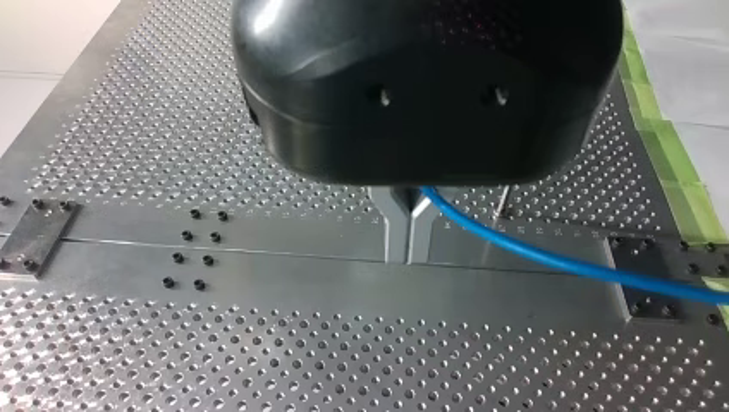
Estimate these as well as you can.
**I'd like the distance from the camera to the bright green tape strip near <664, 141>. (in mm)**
672 millimetres

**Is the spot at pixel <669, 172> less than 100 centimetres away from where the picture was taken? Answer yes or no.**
yes

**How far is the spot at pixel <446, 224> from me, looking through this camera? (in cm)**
57.5 centimetres

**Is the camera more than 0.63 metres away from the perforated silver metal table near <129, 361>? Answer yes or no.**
no

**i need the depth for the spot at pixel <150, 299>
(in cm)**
50.3 centimetres

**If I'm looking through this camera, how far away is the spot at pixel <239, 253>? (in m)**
0.541 metres

